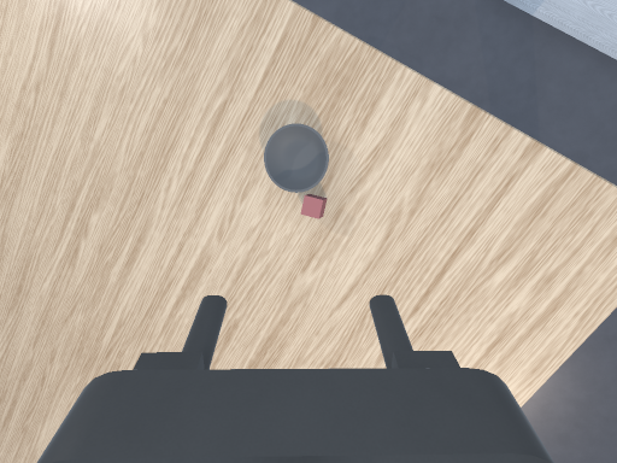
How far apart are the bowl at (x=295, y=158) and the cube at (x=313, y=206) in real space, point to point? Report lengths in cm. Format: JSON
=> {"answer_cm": 6.7}
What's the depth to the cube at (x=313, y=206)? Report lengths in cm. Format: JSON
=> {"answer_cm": 46.0}
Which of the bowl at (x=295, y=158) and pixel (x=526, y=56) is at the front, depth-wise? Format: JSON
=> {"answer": "bowl at (x=295, y=158)"}
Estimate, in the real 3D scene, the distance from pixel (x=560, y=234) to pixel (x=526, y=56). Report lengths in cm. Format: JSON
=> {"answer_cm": 76.2}
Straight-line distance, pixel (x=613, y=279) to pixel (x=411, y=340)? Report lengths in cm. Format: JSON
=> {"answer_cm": 22.9}
